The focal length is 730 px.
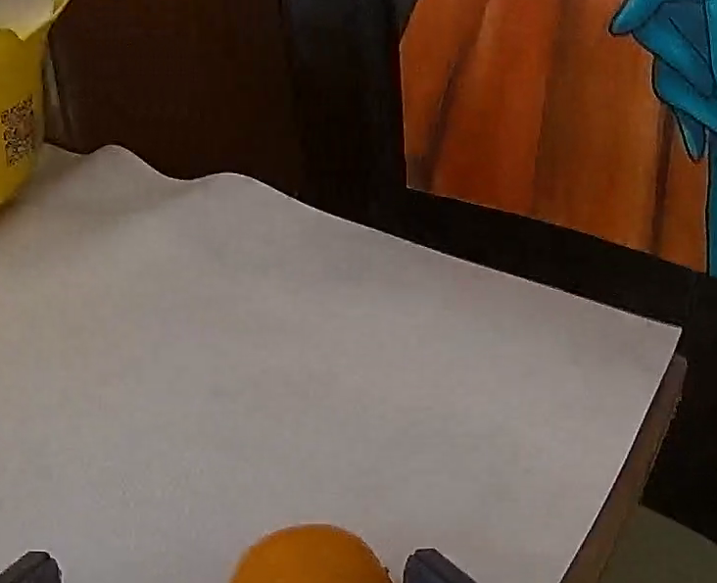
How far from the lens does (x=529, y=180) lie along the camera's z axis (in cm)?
53.0

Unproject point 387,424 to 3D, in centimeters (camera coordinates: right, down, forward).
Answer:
(0.9, 3.8, 21.2)

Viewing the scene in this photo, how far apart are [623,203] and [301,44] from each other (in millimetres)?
279

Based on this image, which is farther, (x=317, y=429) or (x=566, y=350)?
(x=566, y=350)

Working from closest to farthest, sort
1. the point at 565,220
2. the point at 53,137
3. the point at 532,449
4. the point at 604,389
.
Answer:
the point at 532,449
the point at 604,389
the point at 53,137
the point at 565,220

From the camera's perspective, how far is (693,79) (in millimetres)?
427

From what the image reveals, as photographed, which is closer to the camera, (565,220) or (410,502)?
(410,502)

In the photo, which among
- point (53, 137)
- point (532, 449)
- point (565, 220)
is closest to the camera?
point (532, 449)

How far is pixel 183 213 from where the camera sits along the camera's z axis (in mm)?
338

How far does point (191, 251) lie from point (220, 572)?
0.171 meters

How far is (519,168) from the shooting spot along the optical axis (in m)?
0.530

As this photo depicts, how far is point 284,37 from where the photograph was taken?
57.2 centimetres

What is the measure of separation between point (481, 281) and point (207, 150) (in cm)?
30.5

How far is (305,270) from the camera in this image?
290mm

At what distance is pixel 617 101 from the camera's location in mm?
463

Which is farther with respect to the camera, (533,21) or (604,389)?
(533,21)

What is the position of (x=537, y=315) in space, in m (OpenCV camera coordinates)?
(0.066, 0.007, 0.266)

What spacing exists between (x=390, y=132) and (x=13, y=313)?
374 mm

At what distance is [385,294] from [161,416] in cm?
10.1

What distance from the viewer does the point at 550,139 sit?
505mm

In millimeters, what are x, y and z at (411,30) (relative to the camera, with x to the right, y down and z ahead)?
(44, -193, 521)

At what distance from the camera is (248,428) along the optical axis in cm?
21.0

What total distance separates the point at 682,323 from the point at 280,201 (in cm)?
32.3
